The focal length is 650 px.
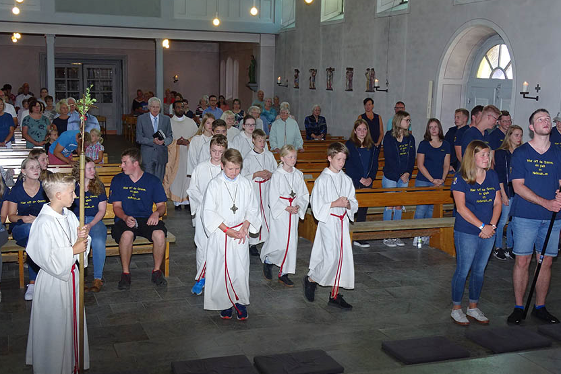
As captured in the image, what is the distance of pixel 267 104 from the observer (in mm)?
15744

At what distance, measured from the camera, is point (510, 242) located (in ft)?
26.1

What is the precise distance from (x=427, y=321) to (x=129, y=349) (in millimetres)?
2800

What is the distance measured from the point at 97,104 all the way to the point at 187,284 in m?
19.6

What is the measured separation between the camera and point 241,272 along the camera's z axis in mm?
6125

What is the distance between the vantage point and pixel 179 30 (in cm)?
1999

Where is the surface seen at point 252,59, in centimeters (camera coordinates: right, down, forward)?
(-94, -430, 2212)

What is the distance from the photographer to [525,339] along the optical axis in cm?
511

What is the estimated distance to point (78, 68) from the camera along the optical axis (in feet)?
81.9

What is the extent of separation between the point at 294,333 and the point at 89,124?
5.78m

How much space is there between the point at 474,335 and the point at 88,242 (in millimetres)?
3207

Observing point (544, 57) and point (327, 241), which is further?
point (544, 57)

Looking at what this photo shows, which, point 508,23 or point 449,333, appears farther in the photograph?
point 508,23

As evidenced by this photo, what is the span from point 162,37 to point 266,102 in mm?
5769

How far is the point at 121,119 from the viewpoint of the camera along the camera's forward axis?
2584cm

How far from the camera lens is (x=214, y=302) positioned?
20.0 feet

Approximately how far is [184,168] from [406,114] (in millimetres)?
4619

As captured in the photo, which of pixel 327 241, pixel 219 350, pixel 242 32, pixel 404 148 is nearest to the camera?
pixel 219 350

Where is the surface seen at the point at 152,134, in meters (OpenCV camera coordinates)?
(-2.05, -0.84, 10.50)

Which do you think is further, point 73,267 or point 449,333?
point 449,333

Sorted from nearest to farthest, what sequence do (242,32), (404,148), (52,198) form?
(52,198) → (404,148) → (242,32)

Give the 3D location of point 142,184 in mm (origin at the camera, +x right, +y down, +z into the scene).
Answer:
(-1543, -22, 7329)

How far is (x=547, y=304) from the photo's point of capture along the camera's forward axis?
22.5 feet
